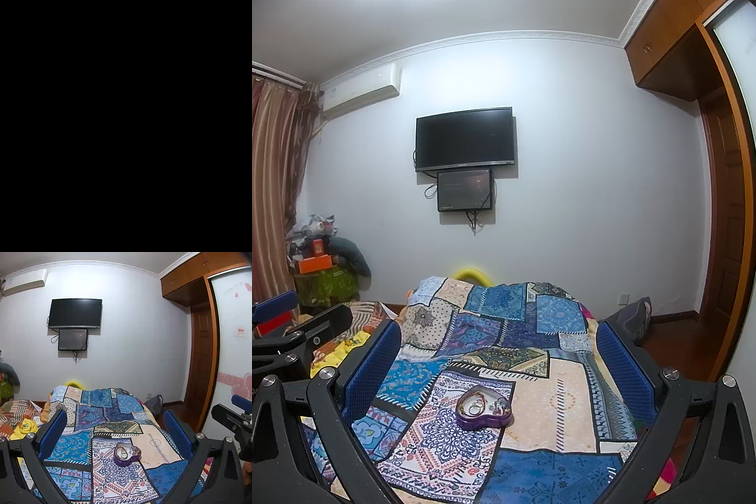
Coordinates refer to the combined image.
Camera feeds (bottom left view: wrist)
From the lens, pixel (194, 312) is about 71.0 in away.
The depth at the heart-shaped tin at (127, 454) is 14.3 in.
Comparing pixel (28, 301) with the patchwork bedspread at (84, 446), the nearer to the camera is the patchwork bedspread at (84, 446).
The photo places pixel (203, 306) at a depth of 60.4 in.
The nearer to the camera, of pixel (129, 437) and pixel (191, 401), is pixel (129, 437).
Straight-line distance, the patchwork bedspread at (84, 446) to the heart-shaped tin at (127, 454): 6.9 in.
